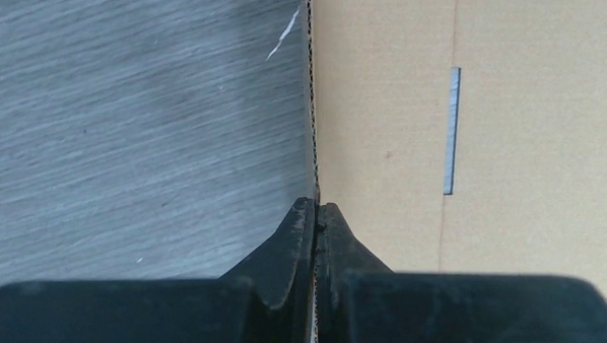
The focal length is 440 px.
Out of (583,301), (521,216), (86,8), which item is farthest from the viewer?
(521,216)

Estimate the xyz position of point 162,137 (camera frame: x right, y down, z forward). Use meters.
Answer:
(-0.062, -0.015, 0.197)

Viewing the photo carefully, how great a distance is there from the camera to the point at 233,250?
0.21 metres

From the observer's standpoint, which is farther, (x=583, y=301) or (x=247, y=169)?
(x=247, y=169)

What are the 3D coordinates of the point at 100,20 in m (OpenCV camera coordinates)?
(-0.083, -0.062, 0.180)

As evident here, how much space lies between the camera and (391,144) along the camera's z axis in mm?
198

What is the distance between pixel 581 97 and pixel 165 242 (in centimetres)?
20.5

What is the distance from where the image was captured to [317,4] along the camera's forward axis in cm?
17.8

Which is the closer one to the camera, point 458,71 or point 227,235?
point 458,71

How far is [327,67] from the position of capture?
186 millimetres

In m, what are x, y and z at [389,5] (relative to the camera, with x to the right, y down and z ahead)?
(0.036, -0.069, 0.178)

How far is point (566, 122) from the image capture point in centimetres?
19.6

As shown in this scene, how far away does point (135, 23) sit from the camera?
0.593 feet

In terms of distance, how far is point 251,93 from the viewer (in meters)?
0.19

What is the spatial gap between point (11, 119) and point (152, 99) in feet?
0.20

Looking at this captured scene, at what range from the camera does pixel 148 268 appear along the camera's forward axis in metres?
0.22

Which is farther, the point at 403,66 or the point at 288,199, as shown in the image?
the point at 288,199

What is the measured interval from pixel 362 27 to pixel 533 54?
76 mm

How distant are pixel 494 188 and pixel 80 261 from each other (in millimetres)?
202

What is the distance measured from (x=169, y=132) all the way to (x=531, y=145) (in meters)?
0.17

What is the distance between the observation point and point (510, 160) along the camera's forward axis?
0.20 m

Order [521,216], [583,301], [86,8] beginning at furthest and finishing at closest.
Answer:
[521,216] → [86,8] → [583,301]

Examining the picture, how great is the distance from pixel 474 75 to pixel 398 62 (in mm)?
35
